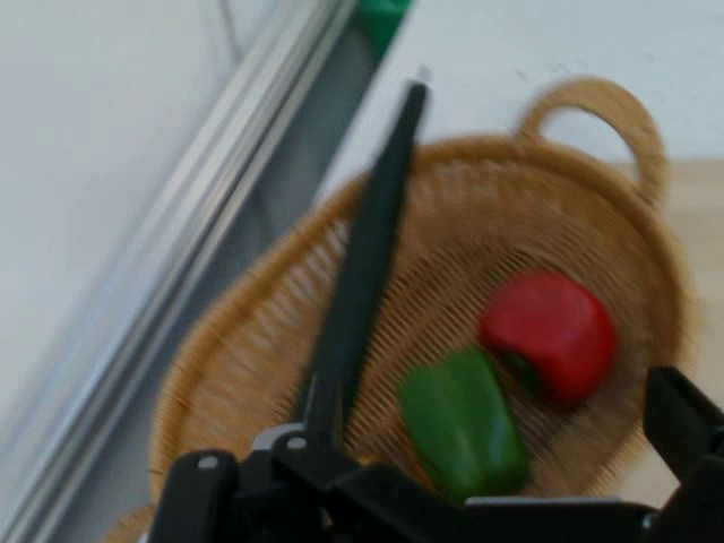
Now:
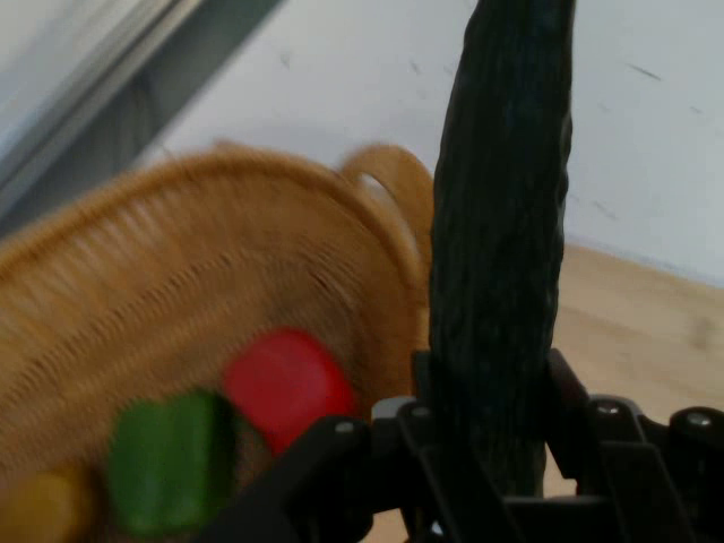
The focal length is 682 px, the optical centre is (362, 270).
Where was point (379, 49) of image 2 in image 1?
[492, 67]
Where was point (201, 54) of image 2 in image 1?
[306, 156]
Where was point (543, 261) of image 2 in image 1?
out of view
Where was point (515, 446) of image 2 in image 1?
out of view
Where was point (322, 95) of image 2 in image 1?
[456, 115]
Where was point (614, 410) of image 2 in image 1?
out of view
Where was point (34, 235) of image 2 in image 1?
[269, 260]
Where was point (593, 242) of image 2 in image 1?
out of view
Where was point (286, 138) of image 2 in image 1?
hidden
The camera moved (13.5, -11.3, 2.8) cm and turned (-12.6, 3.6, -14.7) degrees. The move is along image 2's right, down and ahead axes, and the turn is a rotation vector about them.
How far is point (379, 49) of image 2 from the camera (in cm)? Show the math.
Match in image 1: (492, 67)
Lens distortion: small
Corrected for the turn = (492, 67) rotated by (12.6, -3.6, 14.7) degrees = (529, -66)
Parallax in x = 529 - 379 = 150 px
Pixels from centre = 529 - 362 = 167 px
Depth = (focal length × move right - pixels from centre × move ahead) / parallax = (682 × 13.5 - 167 × 2.8) / 150 = (9207 - 467.6) / 150 = 8739.4 / 150 = 58.3 cm
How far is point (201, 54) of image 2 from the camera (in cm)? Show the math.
Match in image 1: (306, 156)
Lens distortion: small
Corrected for the turn = (306, 156) rotated by (12.6, -3.6, 14.7) degrees = (311, -24)
Parallax in x = 311 - 201 = 110 px
Pixels from centre = 311 - 362 = -51 px
Depth = (focal length × move right - pixels from centre × move ahead) / parallax = (682 × 13.5 - (-51) × 2.8) / 110 = (9207 - (-142.8)) / 110 = 9349.8 / 110 = 85.0 cm
